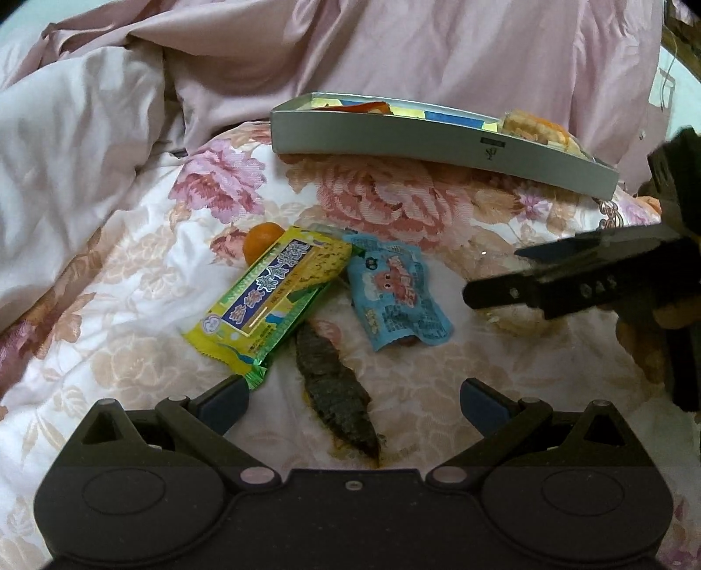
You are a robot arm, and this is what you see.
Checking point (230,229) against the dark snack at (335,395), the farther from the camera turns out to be point (230,229).
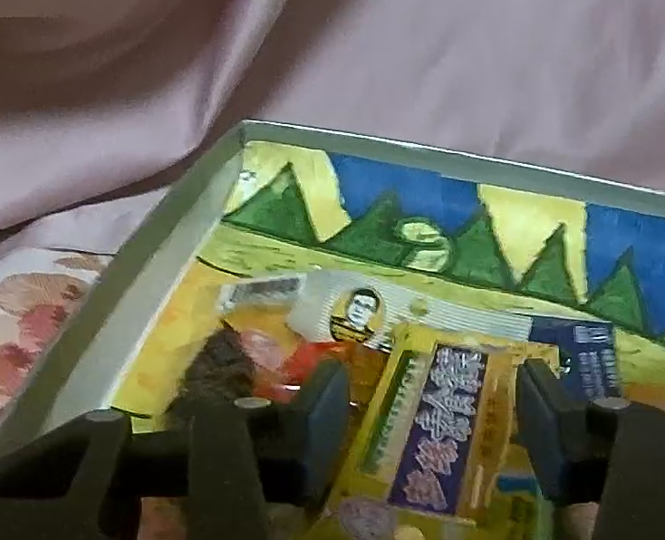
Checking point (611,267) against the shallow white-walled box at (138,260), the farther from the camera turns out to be point (611,267).
